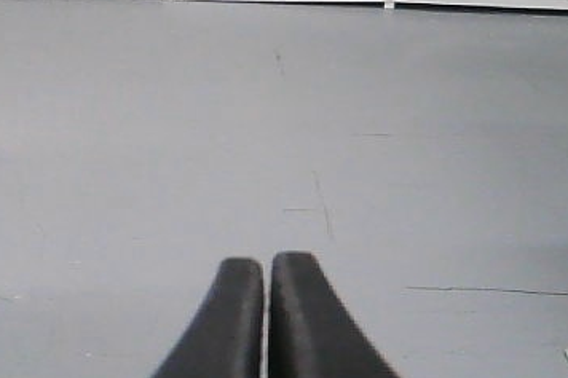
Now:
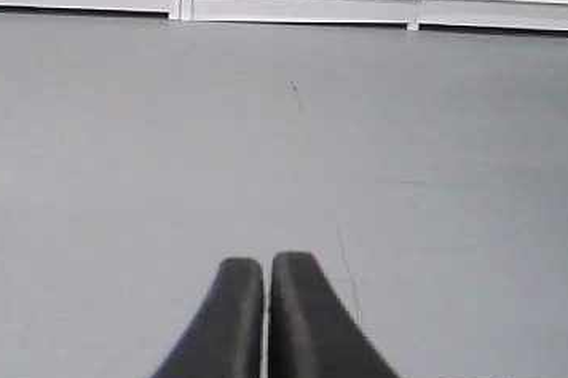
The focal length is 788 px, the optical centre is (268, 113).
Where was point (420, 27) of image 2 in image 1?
[396, 6]
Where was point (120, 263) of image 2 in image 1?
[124, 197]
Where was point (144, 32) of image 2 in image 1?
[140, 11]
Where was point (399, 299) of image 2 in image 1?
[366, 224]
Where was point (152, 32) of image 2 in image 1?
[148, 11]
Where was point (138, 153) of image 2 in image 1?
[137, 111]
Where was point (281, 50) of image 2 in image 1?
[267, 25]
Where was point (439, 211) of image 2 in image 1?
[405, 157]
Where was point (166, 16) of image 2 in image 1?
out of view
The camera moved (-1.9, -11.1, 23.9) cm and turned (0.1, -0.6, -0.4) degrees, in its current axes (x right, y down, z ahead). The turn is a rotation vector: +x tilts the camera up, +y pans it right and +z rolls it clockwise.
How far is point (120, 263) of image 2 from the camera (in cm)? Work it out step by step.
In image 1: (124, 197)
Lens distortion: small
Corrected for the turn = (124, 197) rotated by (-0.1, 0.6, 0.4) degrees = (132, 197)
Parallax in y = 197 - 263 = -66 px
Pixels from centre = 197 - 113 = 84 px
Depth = (focal length * move down - pixels from centre * move ahead) / parallax = (788 * (-11.1) - 84 * 23.9) / (-66) = (-8746.8 - 2007.6) / (-66) = -10754.4 / (-66) = 162.9 cm
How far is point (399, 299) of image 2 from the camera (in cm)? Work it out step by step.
In image 1: (366, 224)
Lens distortion: small
Corrected for the turn = (366, 224) rotated by (-0.1, 0.6, 0.4) degrees = (374, 226)
Parallax in y = 226 - 299 = -73 px
Pixels from centre = 226 - 113 = 113 px
Depth = (focal length * move down - pixels from centre * move ahead) / parallax = (788 * (-11.1) - 113 * 23.9) / (-73) = (-8746.8 - 2700.7) / (-73) = -11447.5 / (-73) = 156.8 cm
